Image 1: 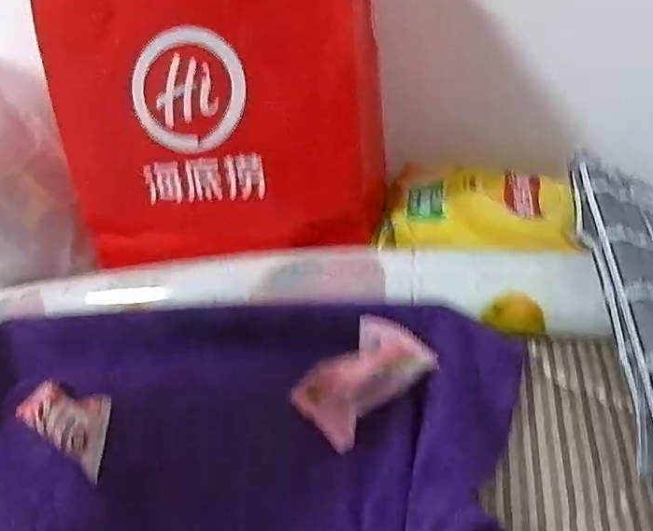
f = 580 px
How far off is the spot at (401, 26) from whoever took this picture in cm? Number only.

43.6

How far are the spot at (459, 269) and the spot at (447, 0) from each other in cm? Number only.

22.8

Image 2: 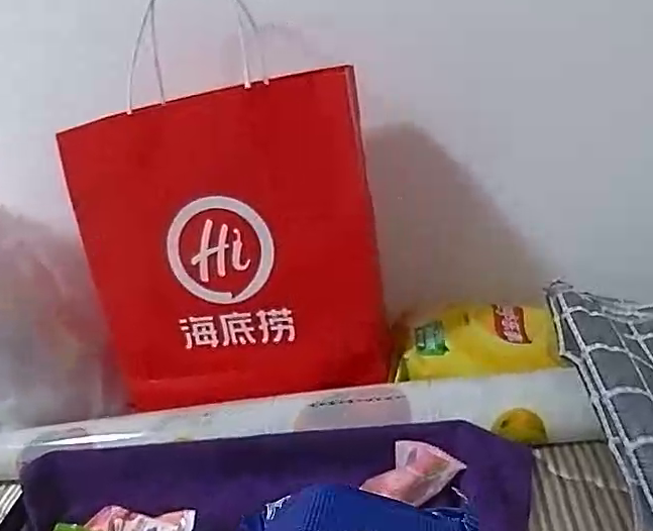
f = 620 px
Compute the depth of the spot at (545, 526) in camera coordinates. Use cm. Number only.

34.3

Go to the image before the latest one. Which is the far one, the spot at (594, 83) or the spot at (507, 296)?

spot at (594, 83)

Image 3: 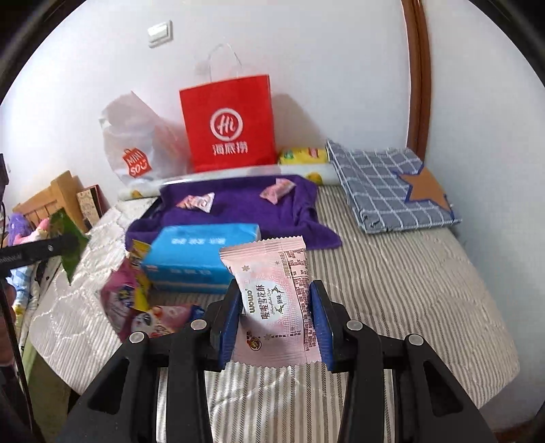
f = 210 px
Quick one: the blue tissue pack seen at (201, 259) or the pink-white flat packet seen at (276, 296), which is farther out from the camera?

blue tissue pack

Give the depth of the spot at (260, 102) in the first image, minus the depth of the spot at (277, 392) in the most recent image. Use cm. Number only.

19.1

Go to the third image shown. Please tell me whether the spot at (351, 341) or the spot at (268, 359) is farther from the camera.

spot at (268, 359)

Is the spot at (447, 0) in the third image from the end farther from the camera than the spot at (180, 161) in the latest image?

No

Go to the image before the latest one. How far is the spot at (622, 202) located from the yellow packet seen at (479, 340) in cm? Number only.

20.6

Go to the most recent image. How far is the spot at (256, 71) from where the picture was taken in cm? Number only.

46.9

